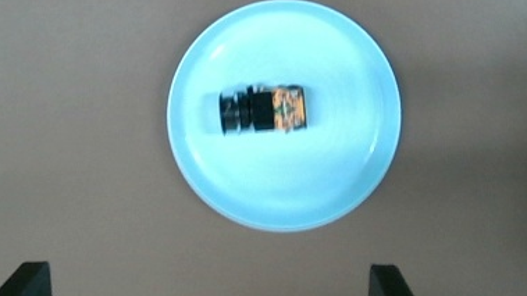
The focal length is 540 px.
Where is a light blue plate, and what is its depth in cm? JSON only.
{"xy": [271, 181], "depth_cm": 44.6}
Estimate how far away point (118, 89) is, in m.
0.449
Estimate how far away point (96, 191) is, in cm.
45.7
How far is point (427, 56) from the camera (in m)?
0.441
